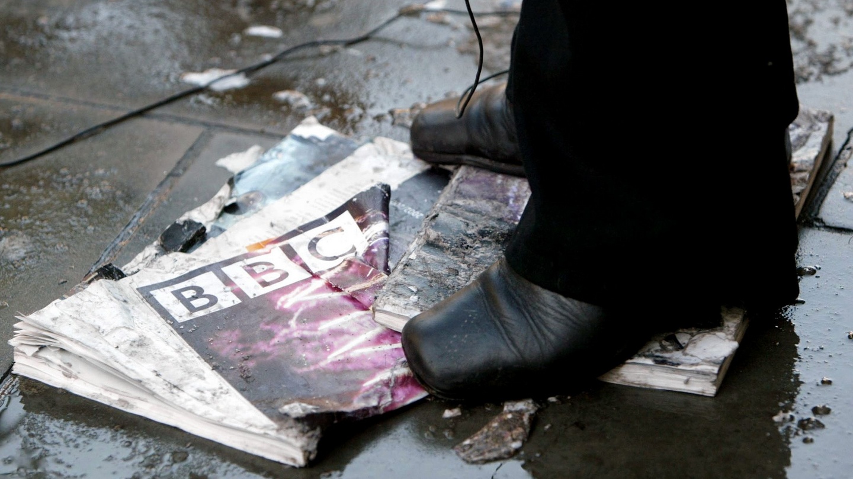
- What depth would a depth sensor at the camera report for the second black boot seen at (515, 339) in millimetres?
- around 921 mm
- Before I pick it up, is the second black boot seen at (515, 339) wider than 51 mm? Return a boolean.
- true
